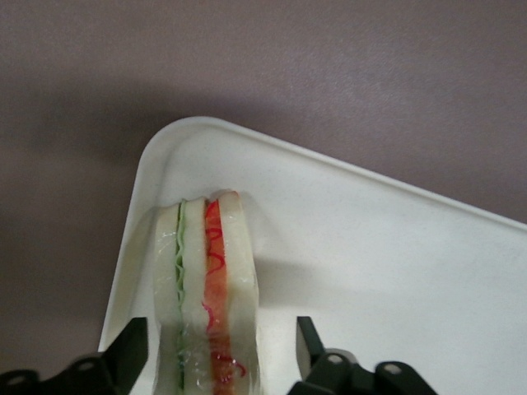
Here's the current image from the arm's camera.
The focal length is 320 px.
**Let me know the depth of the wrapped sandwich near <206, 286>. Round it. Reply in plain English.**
It's about 15 cm away.

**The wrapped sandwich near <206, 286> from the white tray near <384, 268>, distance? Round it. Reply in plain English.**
Looks like 11 cm.

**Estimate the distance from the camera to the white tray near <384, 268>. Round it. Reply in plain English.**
20 cm or so.

